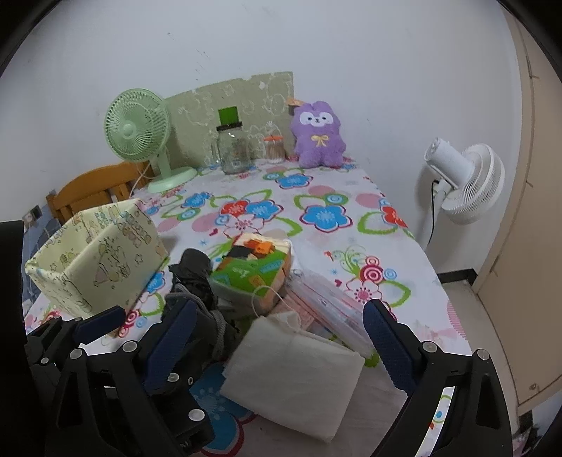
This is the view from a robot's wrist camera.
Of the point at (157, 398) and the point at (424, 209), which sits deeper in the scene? point at (424, 209)
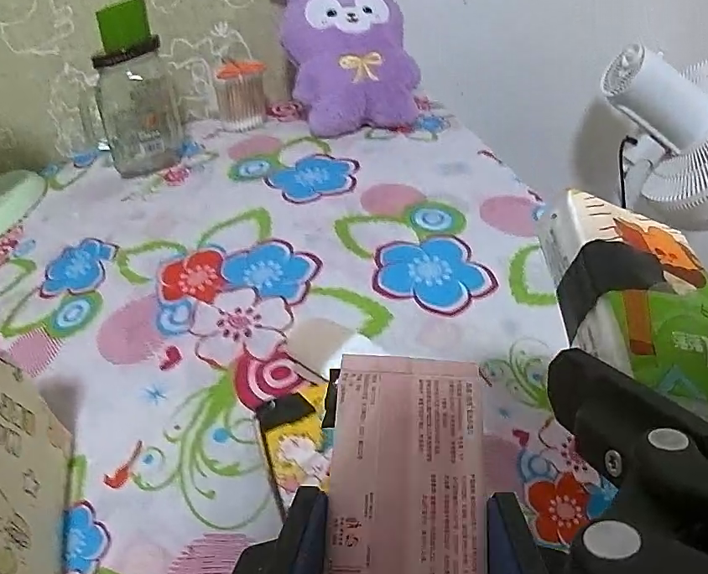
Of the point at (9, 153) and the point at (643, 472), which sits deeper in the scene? point at (9, 153)
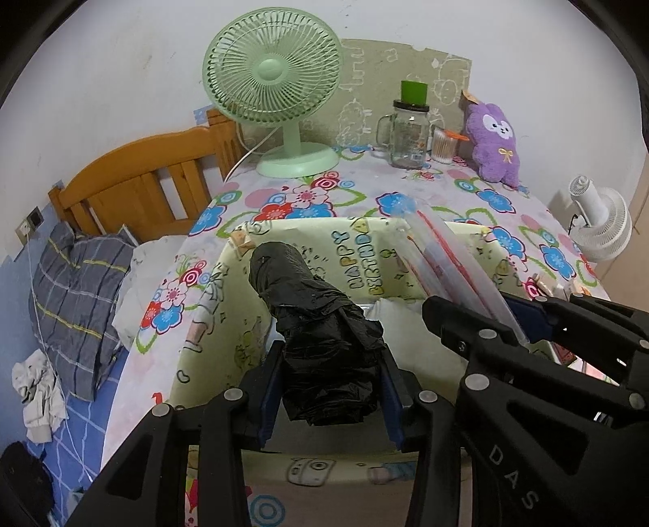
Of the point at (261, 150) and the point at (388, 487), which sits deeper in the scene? point at (261, 150)
